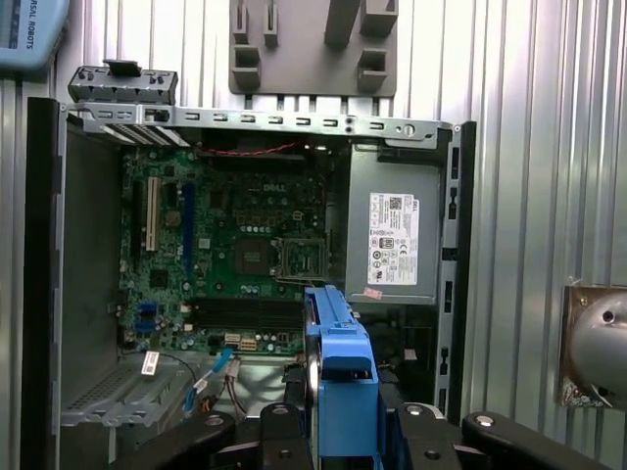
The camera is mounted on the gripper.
Which sits in front relative to the camera, the spot at pixel (487, 158) or the spot at pixel (274, 129)? Reply in plain English.
Answer: Comparing the spot at pixel (487, 158) with the spot at pixel (274, 129), the nearer to the camera is the spot at pixel (274, 129).
